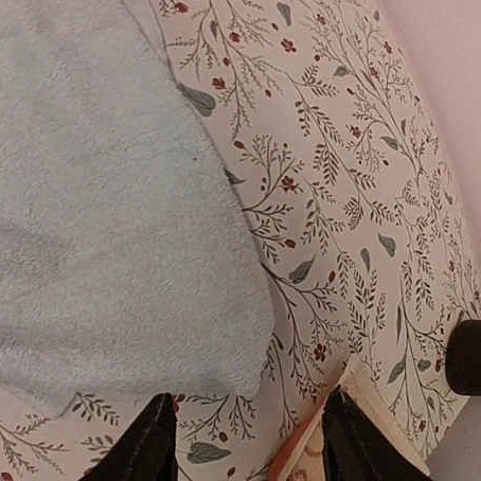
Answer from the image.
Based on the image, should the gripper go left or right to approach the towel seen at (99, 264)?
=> left
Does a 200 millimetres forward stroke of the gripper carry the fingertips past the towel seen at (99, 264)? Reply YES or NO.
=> YES
